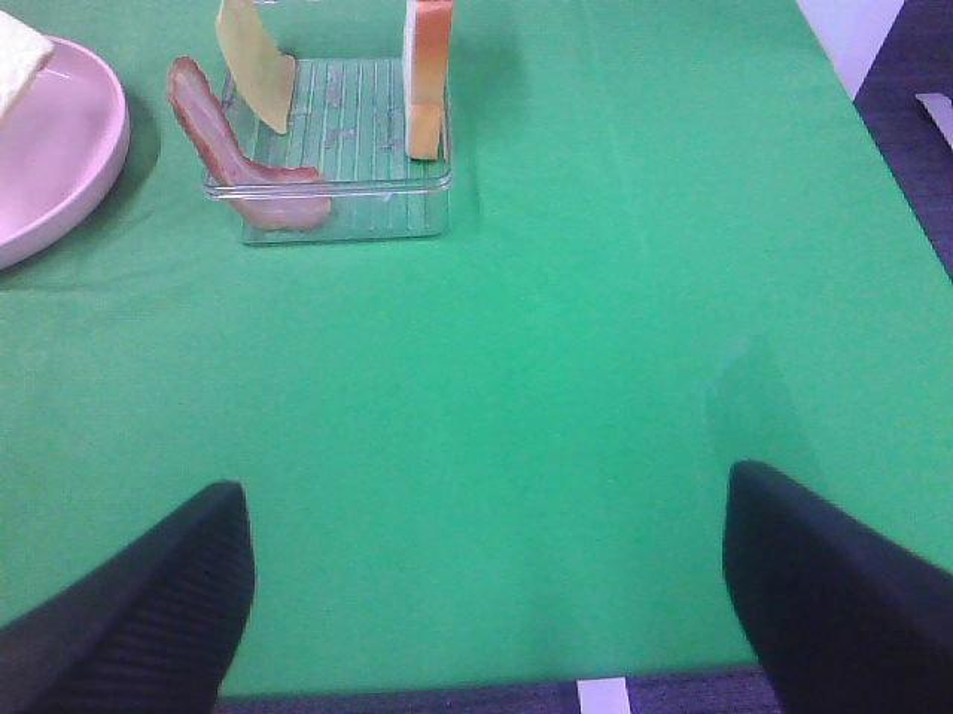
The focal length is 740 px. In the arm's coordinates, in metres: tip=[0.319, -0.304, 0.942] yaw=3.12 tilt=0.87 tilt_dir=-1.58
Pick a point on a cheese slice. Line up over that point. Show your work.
Cheese slice: at (262, 73)
Spot straight below the gripper: (469, 657)
Gap right in the image ≈ -0.131 m
Gap up in the image ≈ 0.345 m
Image right, in the arm's axes = (cos(yaw), sin(yaw)) = (cos(3.12), sin(3.12)) = (-1.000, 0.022)
Image up, in the arm's axes = (-sin(yaw), cos(yaw)) = (-0.022, -1.000)
Move = gap right × image right + gap up × image up = -0.131 × (-1.000, 0.022) + 0.345 × (-0.022, -1.000) = (0.123, -0.348) m
New position = tip + move = (0.319, -0.304) + (0.123, -0.348) = (0.442, -0.652) m
Length of the move = √(0.123² + (-0.348)²) = 0.369 m
Lined up already (within 0.02 m)? 0.369 ≥ 0.02, so no
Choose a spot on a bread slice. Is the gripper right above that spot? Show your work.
Bread slice: at (428, 23)
Spot straight below the gripper: (469, 657)
Gap right in the image ≈ -0.021 m
Gap up in the image ≈ 0.296 m
Image right, in the arm's axes = (cos(yaw), sin(yaw)) = (cos(3.12), sin(3.12)) = (-1.000, 0.022)
Image up, in the arm's axes = (-sin(yaw), cos(yaw)) = (-0.022, -1.000)
Move = gap right × image right + gap up × image up = -0.021 × (-1.000, 0.022) + 0.296 × (-0.022, -1.000) = (0.014, -0.296) m
New position = tip + move = (0.319, -0.304) + (0.014, -0.296) = (0.333, -0.600) m
Length of the move = √(0.014² + (-0.296)²) = 0.296 m
Lined up (within 0.02 m)? 0.296 ≥ 0.02, so no
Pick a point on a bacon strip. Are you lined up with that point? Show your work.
Bacon strip: at (197, 107)
Spot straight below the gripper: (469, 657)
Gap right in the image ≈ -0.141 m
Gap up in the image ≈ 0.259 m
Image right, in the arm's axes = (cos(yaw), sin(yaw)) = (cos(3.12), sin(3.12)) = (-1.000, 0.022)
Image up, in the arm's axes = (-sin(yaw), cos(yaw)) = (-0.022, -1.000)
Move = gap right × image right + gap up × image up = -0.141 × (-1.000, 0.022) + 0.259 × (-0.022, -1.000) = (0.135, -0.262) m
New position = tip + move = (0.319, -0.304) + (0.135, -0.262) = (0.454, -0.566) m
Length of the move = √(0.135² + (-0.262)²) = 0.295 m
Lined up (within 0.02 m)? 0.295 ≥ 0.02, so no
